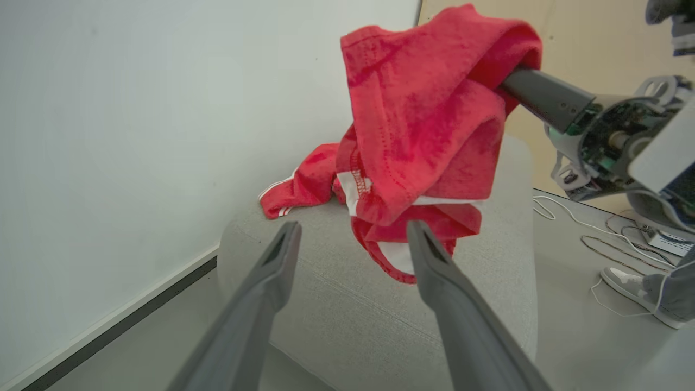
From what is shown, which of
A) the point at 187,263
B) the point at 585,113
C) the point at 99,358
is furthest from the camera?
the point at 187,263

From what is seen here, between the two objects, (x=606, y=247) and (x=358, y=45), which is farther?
(x=606, y=247)

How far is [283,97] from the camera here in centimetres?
79.4

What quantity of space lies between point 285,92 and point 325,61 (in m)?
0.21

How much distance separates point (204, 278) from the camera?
76.6 centimetres

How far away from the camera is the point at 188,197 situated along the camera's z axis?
2.097ft

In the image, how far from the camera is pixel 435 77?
5.67 inches

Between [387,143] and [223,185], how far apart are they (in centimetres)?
67.8

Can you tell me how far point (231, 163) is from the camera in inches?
28.27

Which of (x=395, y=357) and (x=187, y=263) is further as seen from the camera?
(x=187, y=263)

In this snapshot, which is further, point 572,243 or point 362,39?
point 572,243

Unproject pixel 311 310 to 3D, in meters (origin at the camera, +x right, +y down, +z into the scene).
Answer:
(-0.056, 0.162, 0.412)

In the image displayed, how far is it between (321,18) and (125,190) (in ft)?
2.35

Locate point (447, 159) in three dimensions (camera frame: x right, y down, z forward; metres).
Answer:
(0.056, -0.027, 0.150)

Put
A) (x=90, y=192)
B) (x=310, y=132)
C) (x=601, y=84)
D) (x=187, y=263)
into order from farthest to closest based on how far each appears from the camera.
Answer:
(x=601, y=84)
(x=310, y=132)
(x=187, y=263)
(x=90, y=192)

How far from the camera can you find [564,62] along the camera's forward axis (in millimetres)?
1169

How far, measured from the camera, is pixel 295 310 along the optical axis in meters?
0.43

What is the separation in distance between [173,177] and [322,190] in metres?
0.36

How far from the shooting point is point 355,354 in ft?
1.29

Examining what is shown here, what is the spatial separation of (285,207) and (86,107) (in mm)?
361

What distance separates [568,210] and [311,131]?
1318 millimetres

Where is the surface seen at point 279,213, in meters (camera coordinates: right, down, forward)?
(-0.124, 0.012, 0.481)

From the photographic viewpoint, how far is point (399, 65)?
0.15 meters
